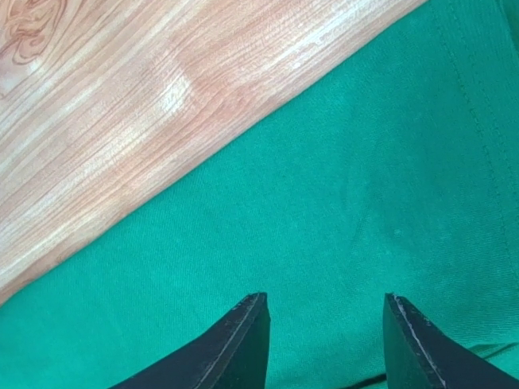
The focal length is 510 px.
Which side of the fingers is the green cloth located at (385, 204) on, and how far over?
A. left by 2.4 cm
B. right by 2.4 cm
B

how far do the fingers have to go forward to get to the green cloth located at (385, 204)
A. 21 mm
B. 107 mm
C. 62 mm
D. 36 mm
C

